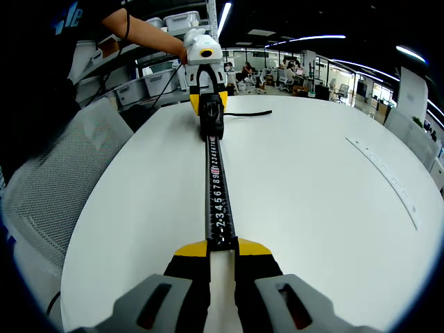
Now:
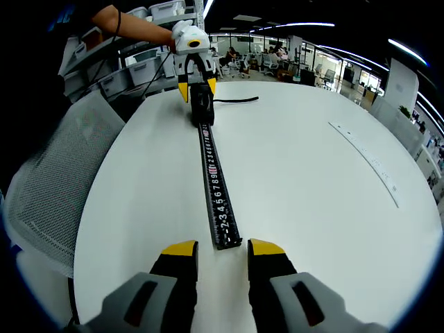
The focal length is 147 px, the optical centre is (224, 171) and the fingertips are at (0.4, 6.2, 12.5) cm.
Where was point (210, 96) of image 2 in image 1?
[220, 107]
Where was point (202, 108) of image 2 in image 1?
[211, 119]
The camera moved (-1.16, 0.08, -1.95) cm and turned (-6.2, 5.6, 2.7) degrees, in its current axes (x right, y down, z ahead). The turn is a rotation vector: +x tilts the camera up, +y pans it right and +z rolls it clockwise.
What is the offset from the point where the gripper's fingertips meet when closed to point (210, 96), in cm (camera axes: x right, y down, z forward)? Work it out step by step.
Same point in image 1: (220, 107)
Lens distortion: small
With the camera's turn undone = (220, 107) rotated by (6.2, -5.6, -2.7) degrees = (201, 87)
Disparity in x = 201 − 210 = -9 px, too small to triangulate
Estimated depth ≈ 26.7 cm
Right of the camera ≈ -2.9 cm
Down from the camera ≈ -15.2 cm
Offset = (right, down, depth) − fingertips = (-2.9, -15.2, 26.7) − (0.4, 6.2, 12.5) = (-3.3, -21.4, 14.2) cm
Would the fingertips close on that exact spot? no
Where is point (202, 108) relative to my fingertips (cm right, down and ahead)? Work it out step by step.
Same point in image 1: (211, 119)
Lens distortion: too large to triangulate
Estimated depth ≈ 26.8 cm
Right of the camera ≈ -4.3 cm
Down from the camera ≈ -12.4 cm
Offset = (right, down, depth) − fingertips = (-4.3, -12.4, 26.8) − (0.4, 6.2, 12.5) = (-4.7, -18.6, 14.3) cm
Would the fingertips close on that exact spot? no
